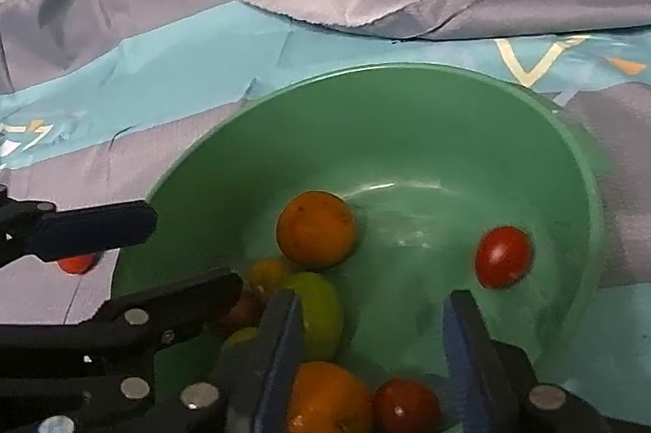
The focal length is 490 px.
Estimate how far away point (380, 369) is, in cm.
21.3
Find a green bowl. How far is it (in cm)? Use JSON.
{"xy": [434, 154], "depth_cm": 26.4}
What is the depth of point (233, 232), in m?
0.266
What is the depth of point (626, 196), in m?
0.254
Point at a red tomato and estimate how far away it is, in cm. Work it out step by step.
Location: (504, 251)
Edges: (503, 226), (503, 286)
Size in pixels = 286 - 226 = 60 px
Physical size ≈ 2.9 cm
Distance = focal length * physical size / size in pixels = 490 * 2.9 / 60 = 23.7 cm
